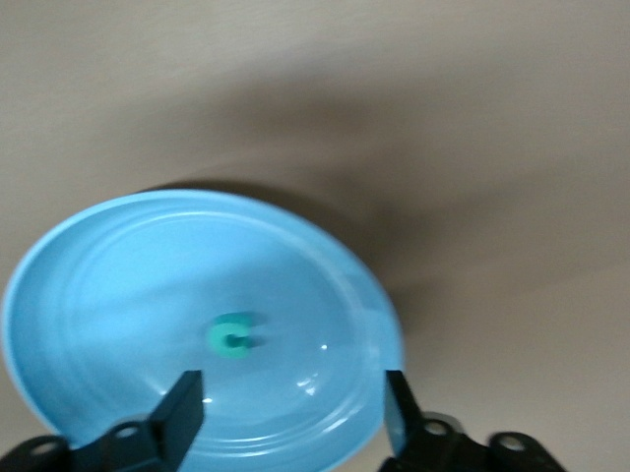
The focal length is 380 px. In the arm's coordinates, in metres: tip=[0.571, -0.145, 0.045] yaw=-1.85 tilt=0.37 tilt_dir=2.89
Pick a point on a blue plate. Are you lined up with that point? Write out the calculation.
Blue plate: pixel (109, 266)
Spot straight below the gripper: (297, 320)
Offset right in the image ≈ -0.090 m
Offset up in the image ≈ 0.038 m
Image right, in the arm's axes = (cos(yaw), sin(yaw)) = (cos(-1.85), sin(-1.85)) = (-0.276, -0.961)
Image up, in the arm's axes = (-sin(yaw), cos(yaw)) = (0.961, -0.276)
Move = offset right × image right + offset up × image up = -0.090 × (-0.276, -0.961) + 0.038 × (0.961, -0.276) = (0.061, 0.076) m
New position = tip + move = (0.571, -0.145) + (0.061, 0.076) = (0.632, -0.069) m
Distance to move = √(0.061² + 0.076²) = 0.097 m
Lined up (within 0.02 m)? 0.097 ≥ 0.02, so no
